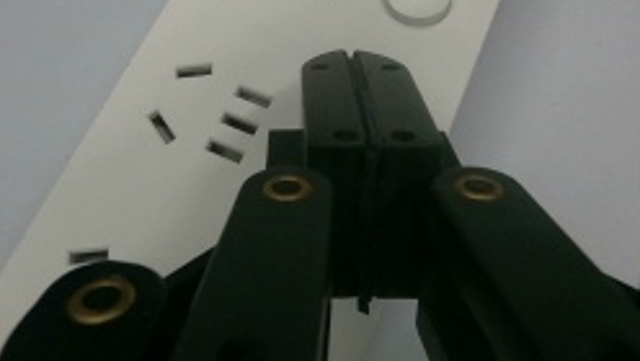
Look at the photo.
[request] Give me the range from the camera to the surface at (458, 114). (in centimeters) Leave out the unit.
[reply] 14.6
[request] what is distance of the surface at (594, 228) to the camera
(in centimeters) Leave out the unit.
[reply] 13.6
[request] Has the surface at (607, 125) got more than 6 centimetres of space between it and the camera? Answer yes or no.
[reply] Yes.
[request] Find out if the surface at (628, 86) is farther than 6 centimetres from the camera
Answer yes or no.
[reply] Yes.
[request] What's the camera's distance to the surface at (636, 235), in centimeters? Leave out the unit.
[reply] 13.5
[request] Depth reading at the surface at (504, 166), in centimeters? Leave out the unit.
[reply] 14.2
